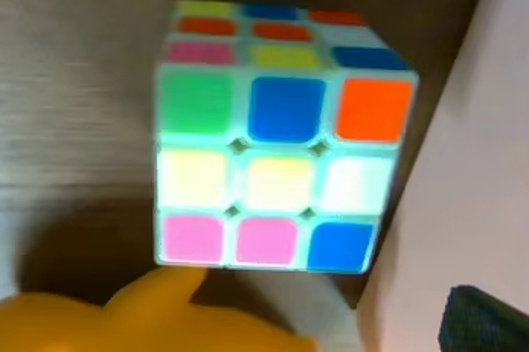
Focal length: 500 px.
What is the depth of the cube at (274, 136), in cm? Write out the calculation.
Actual size ~ 5.6 cm
Edge pixels: (156, 130), (401, 143)
Apparent size = sqrt((401 - 156)**2 + (143 - 130)**2) = 245 px
Distance = focal length * actual size / apparent size = 500 * 5.6 / 245 = 11.4 cm
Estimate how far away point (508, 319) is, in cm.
7.7
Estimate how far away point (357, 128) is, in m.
0.112
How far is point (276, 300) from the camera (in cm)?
21.7
